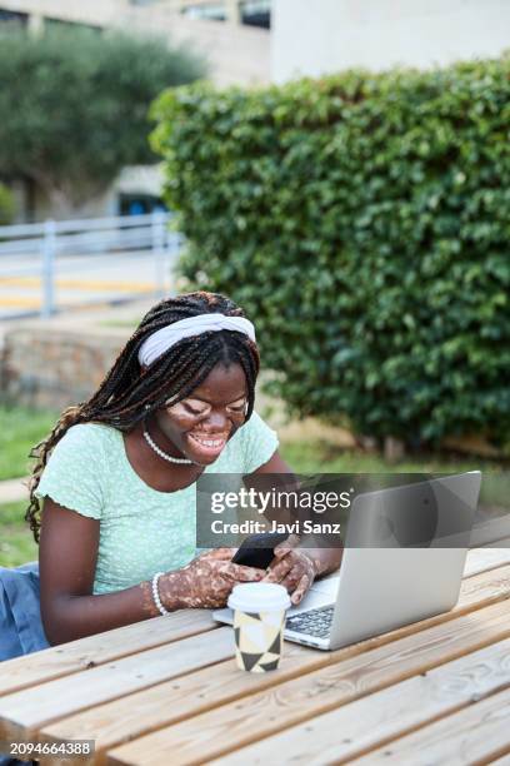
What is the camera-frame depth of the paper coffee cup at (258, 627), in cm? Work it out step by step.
Edge pixels: (259, 581), (259, 673)
Real span across the view ≈ 15.2 cm
Span in pixels = 673 - 581 = 92 px
Focal length ≈ 1190 px
Depth = focal length · real span / span in pixels = 1190 · 15.2 / 92 = 196.6 cm
